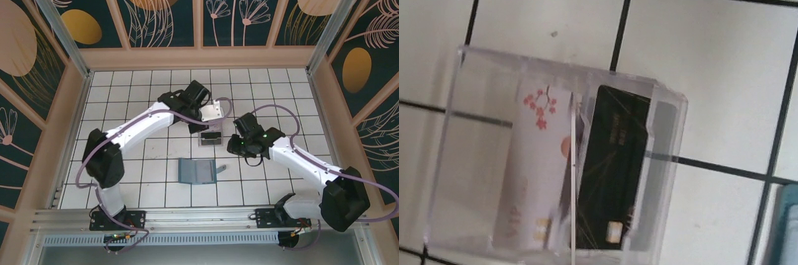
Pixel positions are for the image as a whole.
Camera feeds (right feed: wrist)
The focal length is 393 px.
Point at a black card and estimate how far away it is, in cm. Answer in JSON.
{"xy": [612, 167], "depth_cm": 19.9}
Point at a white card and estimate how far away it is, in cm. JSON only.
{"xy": [533, 162], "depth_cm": 20.0}
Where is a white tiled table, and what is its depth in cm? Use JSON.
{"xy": [716, 68], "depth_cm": 22.8}
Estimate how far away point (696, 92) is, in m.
0.230
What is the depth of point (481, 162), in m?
0.258
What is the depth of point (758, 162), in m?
0.222
